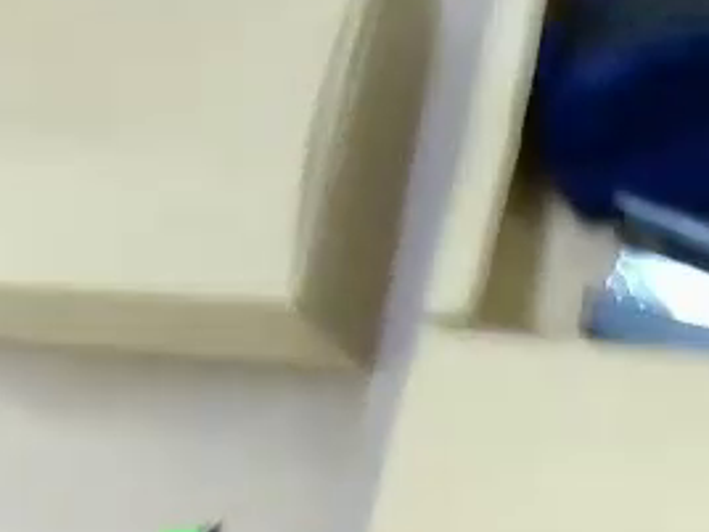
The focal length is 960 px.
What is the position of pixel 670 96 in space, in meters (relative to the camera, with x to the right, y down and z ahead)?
(0.110, -0.060, 0.320)

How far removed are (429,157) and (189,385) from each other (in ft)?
0.474

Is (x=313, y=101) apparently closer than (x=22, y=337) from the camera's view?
Yes

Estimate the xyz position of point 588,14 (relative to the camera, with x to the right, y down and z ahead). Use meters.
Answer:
(0.084, -0.092, 0.333)

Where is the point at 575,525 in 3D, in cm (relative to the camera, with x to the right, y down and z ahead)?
(6.1, 7.2, 25.6)

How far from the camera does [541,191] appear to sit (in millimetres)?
386

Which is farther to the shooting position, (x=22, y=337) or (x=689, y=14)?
(x=22, y=337)

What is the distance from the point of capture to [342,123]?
0.342 metres

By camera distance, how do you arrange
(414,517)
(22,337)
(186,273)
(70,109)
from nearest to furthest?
1. (414,517)
2. (186,273)
3. (70,109)
4. (22,337)

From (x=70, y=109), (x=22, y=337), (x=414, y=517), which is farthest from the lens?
(x=22, y=337)

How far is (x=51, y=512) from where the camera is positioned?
408 mm

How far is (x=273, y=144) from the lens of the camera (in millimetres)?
332

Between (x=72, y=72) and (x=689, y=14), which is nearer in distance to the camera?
(x=689, y=14)

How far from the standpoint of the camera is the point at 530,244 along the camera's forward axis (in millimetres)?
375

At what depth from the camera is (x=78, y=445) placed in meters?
0.417

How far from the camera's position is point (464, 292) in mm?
296

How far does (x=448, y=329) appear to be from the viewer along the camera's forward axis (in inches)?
11.53

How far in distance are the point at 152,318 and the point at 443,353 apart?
0.414 feet

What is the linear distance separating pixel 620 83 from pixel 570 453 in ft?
0.439

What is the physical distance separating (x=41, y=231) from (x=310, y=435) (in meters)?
0.134

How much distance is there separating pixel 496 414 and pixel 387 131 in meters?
0.152

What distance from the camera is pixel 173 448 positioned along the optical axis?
401 mm

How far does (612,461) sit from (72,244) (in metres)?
0.206
